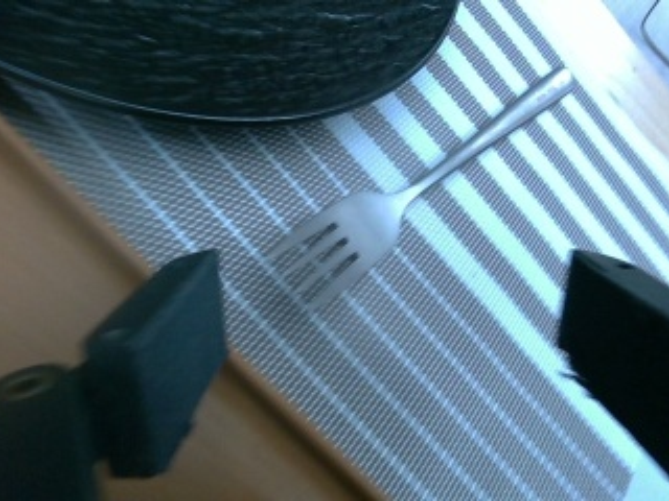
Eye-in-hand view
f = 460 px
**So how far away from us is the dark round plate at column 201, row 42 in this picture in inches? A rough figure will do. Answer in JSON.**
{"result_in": 5}

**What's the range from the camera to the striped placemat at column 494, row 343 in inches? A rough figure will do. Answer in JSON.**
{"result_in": 6}

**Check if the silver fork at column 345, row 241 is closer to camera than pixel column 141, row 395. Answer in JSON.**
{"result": false}

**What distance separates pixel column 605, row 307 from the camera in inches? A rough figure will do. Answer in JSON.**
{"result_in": 3}

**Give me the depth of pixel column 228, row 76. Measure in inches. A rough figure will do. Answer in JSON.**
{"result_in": 5}

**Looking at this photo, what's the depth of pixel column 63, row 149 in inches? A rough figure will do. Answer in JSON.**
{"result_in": 5}

